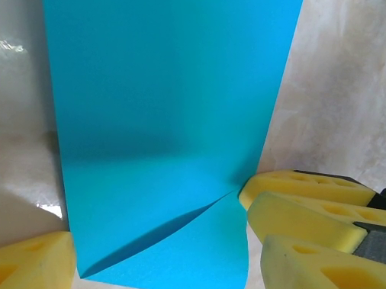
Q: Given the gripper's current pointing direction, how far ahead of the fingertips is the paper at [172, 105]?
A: About 2.5 cm, forward only.
